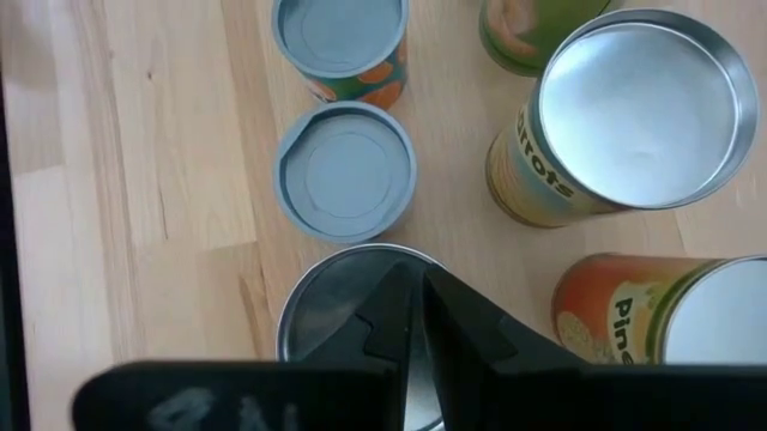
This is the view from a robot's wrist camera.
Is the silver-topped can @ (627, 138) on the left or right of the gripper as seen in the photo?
Pretty sure it's right.
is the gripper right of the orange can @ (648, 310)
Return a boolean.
false
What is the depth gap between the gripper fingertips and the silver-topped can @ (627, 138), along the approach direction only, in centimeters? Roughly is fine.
Roughly 4 cm.
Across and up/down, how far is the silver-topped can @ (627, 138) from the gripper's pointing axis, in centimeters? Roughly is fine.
It's 7 cm to the right and 3 cm up in the gripper's frame.
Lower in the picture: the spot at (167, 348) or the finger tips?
In the picture, the spot at (167, 348) appears lower than the finger tips.
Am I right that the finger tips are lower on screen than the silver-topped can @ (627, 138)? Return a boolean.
True.
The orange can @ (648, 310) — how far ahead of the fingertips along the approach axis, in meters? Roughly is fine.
0.02 m from the fingertips.
